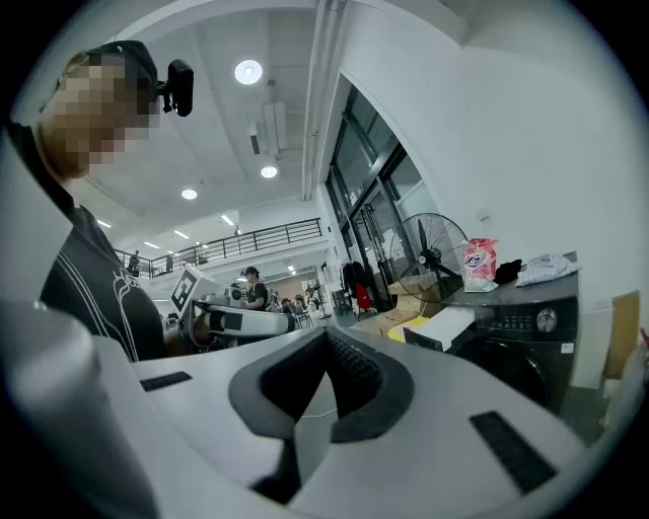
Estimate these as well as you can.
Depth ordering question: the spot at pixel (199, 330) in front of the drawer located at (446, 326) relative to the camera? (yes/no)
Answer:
Yes
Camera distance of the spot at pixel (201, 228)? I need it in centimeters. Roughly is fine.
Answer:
504 cm
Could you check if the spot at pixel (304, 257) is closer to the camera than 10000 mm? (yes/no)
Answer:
Yes
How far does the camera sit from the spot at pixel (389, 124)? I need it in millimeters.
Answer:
1484 mm
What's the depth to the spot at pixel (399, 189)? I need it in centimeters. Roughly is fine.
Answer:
235 cm
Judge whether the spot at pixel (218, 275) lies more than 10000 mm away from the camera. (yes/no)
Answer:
No
